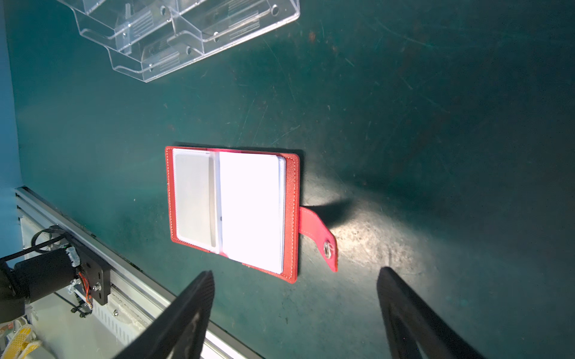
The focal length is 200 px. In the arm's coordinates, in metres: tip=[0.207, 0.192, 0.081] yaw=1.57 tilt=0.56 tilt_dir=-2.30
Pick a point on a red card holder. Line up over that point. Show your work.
Red card holder: pixel (233, 211)
Where the gripper would land: (319, 242)
Gap right in the image ≈ -0.088 m
Gap up in the image ≈ 0.007 m
Image right, in the arm's axes = (cos(yaw), sin(yaw)) = (cos(1.57), sin(1.57)) = (0.001, 1.000)
Image up, in the arm's axes = (-sin(yaw), cos(yaw)) = (-1.000, 0.001)
Move = gap right × image right + gap up × image up = -0.088 × (0.001, 1.000) + 0.007 × (-1.000, 0.001) = (-0.007, -0.088) m
New position = tip + move = (0.207, 0.192) + (-0.007, -0.088) = (0.200, 0.104) m
Distance to move = √((-0.007)² + (-0.088)²) = 0.088 m
Lined up before the move (within 0.02 m)? 0.088 ≥ 0.02, so no
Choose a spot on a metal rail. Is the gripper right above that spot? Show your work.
Metal rail: pixel (124, 279)
Where the gripper would land: (319, 242)
Gap right in the image ≈ -0.320 m
Gap up in the image ≈ -0.128 m
Image right, in the arm's axes = (cos(yaw), sin(yaw)) = (cos(1.57), sin(1.57)) = (0.001, 1.000)
Image up, in the arm's axes = (-sin(yaw), cos(yaw)) = (-1.000, 0.001)
Move = gap right × image right + gap up × image up = -0.320 × (0.001, 1.000) + (-0.128) × (-1.000, 0.001) = (0.128, -0.320) m
New position = tip + move = (0.207, 0.192) + (0.128, -0.320) = (0.335, -0.128) m
Distance to move = √(0.128² + (-0.320)²) = 0.345 m
Lined up (within 0.02 m)? 0.345 ≥ 0.02, so no
